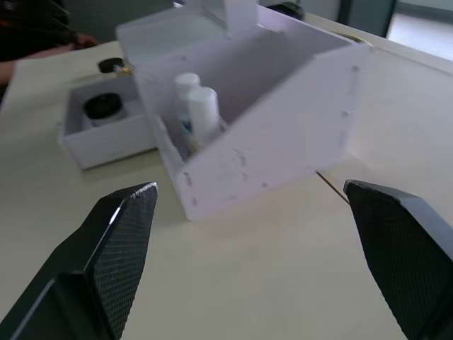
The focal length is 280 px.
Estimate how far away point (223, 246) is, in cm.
25.4
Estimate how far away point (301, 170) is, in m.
0.30
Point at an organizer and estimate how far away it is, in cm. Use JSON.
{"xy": [304, 83], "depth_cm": 23.1}
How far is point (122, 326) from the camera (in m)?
0.07
